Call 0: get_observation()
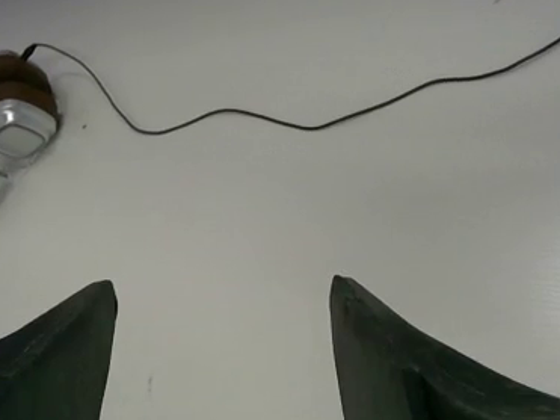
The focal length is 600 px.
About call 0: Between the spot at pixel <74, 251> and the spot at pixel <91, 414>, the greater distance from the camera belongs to the spot at pixel <74, 251>.
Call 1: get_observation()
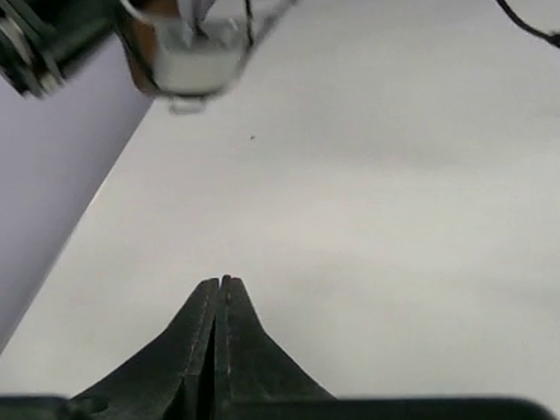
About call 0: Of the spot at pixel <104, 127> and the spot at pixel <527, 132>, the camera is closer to the spot at pixel <527, 132>.
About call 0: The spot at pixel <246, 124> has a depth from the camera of 0.492 meters.
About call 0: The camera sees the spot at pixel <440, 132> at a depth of 0.413 meters.
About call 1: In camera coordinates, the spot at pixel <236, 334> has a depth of 0.104 meters.
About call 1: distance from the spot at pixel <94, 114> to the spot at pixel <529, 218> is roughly 0.647 meters
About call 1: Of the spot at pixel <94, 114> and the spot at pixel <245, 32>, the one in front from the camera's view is the spot at pixel <245, 32>.
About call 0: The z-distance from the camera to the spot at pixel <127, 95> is 0.576 meters.
